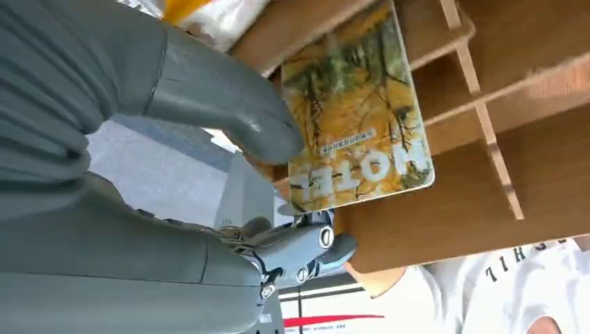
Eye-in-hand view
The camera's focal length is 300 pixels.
> Okay, the point at (119, 161) versus the point at (255, 59): which one's closer to the camera?
point at (255, 59)
> In this photo, does the point at (385, 211) lie less than 8 cm from the point the shot was taken from?
No.
> does the point at (499, 67) sit closer to the lens than the point at (355, 268) does
Yes.
> So which is further, the point at (226, 28) or the point at (450, 230)?
point at (450, 230)
